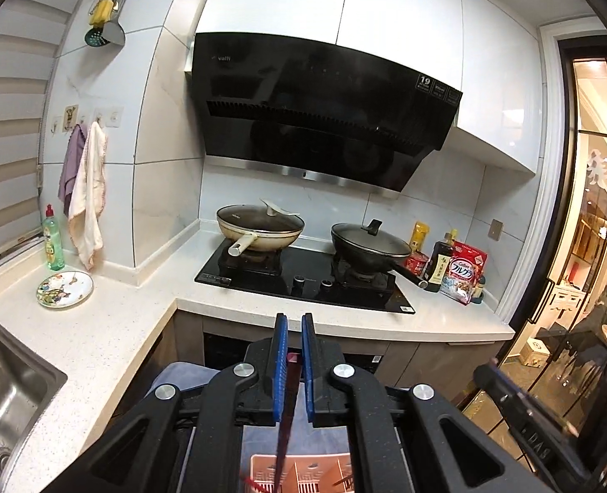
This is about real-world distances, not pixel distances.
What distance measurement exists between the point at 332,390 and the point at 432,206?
1339 mm

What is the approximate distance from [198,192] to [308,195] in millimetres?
513

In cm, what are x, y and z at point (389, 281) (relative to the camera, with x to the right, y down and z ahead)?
(33.2, 13.2, 94.5)

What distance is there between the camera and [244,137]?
37.15 inches

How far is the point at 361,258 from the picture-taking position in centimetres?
87.1

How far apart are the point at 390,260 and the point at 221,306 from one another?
545 mm

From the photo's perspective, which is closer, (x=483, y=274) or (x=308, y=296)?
(x=308, y=296)

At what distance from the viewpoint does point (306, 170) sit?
1060mm

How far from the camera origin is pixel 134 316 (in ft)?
1.73

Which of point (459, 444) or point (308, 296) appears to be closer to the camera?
point (459, 444)

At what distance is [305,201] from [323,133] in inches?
13.88

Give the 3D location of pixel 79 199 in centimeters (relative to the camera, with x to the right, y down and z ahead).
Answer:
(-61.2, -13.4, 49.5)

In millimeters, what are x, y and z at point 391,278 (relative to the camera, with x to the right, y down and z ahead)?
(340, 121, 941)

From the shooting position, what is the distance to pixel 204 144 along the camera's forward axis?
1.03 m

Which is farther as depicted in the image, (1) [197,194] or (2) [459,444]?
(1) [197,194]

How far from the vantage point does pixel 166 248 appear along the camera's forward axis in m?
0.83

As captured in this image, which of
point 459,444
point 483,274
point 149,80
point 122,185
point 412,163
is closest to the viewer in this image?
point 459,444

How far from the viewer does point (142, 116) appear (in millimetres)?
506

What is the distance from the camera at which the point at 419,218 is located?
1226 mm

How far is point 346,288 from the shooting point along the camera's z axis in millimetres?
916

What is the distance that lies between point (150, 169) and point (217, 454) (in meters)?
0.78

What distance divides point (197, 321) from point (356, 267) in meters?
0.59

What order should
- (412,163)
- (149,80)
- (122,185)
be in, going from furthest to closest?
1. (412,163)
2. (122,185)
3. (149,80)
